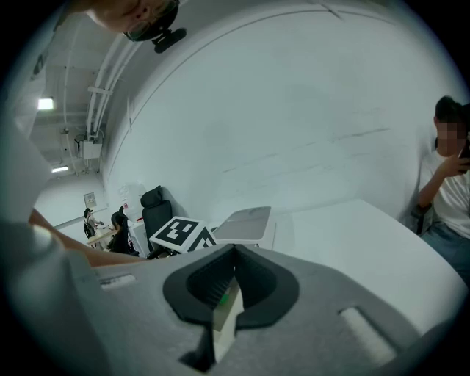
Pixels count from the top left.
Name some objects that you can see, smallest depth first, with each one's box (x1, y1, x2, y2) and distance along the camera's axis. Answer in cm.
1. black white marker cube: [149, 217, 217, 253], 14.8 cm
2. black office chair: [141, 186, 173, 258], 87.3 cm

